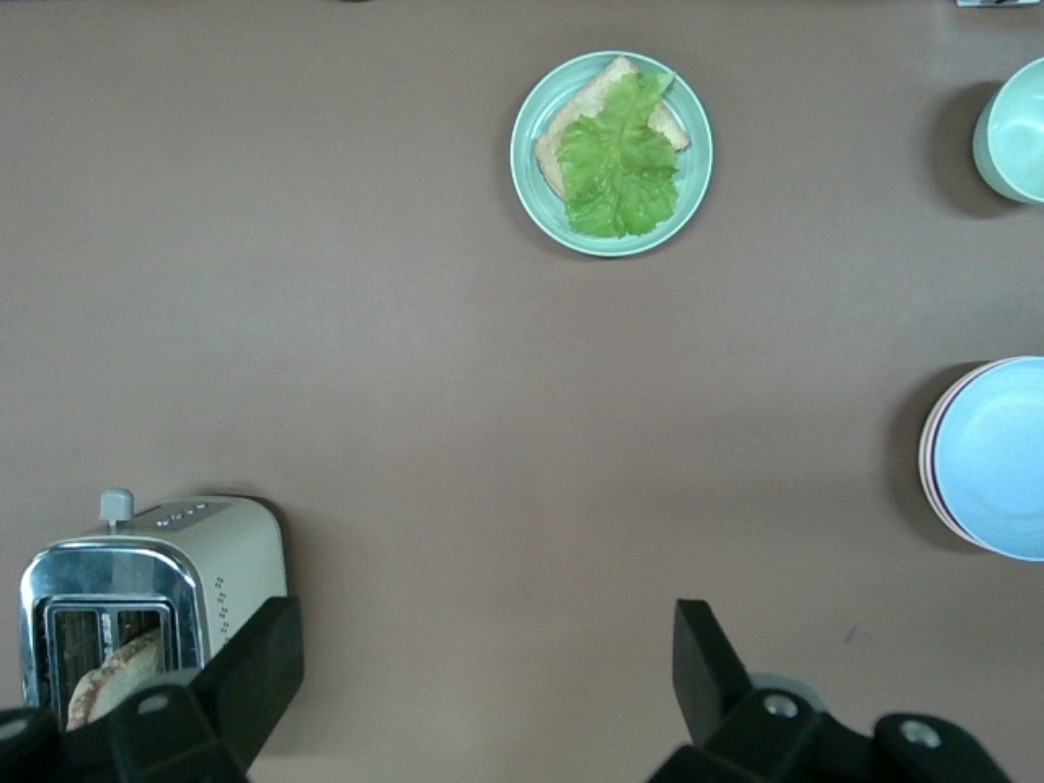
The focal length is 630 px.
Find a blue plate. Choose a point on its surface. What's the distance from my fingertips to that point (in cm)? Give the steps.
Where the fingertips would meet: pixel (487, 637), depth ≈ 16.4 cm
Blue plate: pixel (987, 457), depth ≈ 63.3 cm
Forward = object depth - fingertip depth = 63.3 - 16.4 = 46.9 cm
Right of the fingertips ≈ 47.6 cm
Down from the fingertips ≈ -0.3 cm
Total distance = √(forward² + right² + down²) = √(46.9² + 47.6² + (-0.3)²) = 66.8 cm
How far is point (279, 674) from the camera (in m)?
0.140
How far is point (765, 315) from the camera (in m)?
0.648
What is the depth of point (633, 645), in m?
0.672
